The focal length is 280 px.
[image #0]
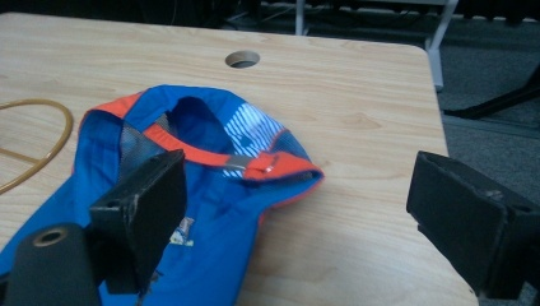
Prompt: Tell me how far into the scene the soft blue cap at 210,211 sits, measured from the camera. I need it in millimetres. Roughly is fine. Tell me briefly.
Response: About 220 mm.

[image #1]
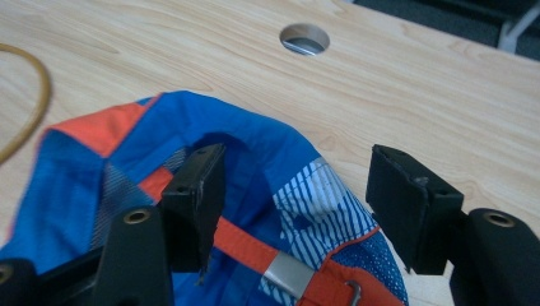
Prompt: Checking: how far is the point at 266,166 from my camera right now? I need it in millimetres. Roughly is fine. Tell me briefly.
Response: The camera is 144 mm from the point at 266,166.

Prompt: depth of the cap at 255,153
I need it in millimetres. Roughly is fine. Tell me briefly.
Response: I'd estimate 145 mm.

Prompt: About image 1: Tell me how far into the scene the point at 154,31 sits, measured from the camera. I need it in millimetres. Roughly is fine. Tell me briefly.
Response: 267 mm, roughly.

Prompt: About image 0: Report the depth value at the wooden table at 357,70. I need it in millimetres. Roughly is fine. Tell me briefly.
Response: The depth is 359 mm.

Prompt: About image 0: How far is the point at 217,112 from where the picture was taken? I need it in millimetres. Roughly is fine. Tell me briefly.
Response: 246 mm.

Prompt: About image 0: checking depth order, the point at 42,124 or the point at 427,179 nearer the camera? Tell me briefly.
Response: The point at 427,179 sits closer.

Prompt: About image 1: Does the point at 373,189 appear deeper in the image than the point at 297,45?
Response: no

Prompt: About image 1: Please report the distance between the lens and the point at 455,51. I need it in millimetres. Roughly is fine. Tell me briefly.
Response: The camera is 272 mm from the point at 455,51.

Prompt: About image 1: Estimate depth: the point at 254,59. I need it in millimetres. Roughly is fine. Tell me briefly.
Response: About 253 mm from the camera.

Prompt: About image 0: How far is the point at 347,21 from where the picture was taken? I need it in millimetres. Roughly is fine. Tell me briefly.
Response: The point at 347,21 sits about 1815 mm away.

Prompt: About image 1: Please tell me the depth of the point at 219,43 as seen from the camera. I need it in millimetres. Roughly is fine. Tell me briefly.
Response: About 262 mm.

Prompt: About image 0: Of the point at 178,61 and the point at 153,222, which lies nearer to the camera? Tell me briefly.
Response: The point at 153,222 is nearer the lens.

